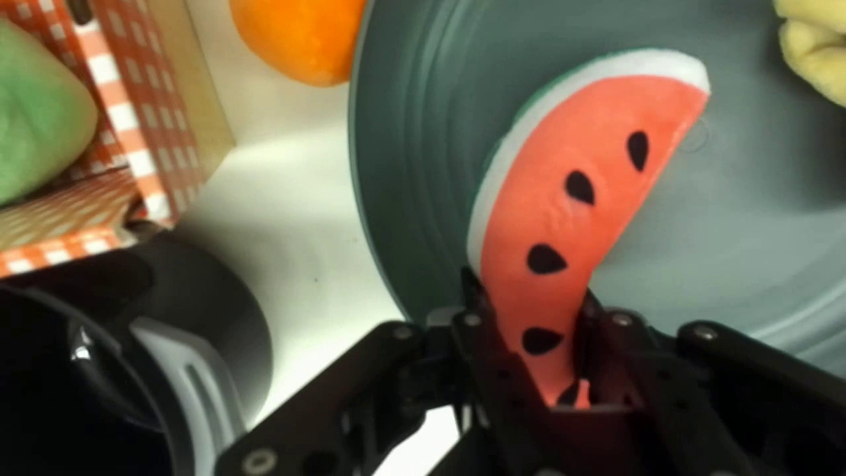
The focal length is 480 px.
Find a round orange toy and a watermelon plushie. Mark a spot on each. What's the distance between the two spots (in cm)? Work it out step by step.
Round orange toy: at (301, 39), depth ≈ 15.5 cm
Watermelon plushie: at (568, 191), depth ≈ 13.4 cm
Gap across the image ≈ 9.4 cm
Depth gap = 15.5 − 13.4 = 2.1 cm
Straight-line distance = √(gap across the image² + depth gap²) = √(9.4² + 2.1²) = 9.6 cm
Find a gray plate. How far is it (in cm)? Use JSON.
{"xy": [740, 245], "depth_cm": 19.9}
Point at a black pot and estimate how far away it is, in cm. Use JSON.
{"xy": [217, 297], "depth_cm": 19.0}
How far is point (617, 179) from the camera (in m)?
0.134
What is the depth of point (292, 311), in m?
0.225
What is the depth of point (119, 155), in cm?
20.4
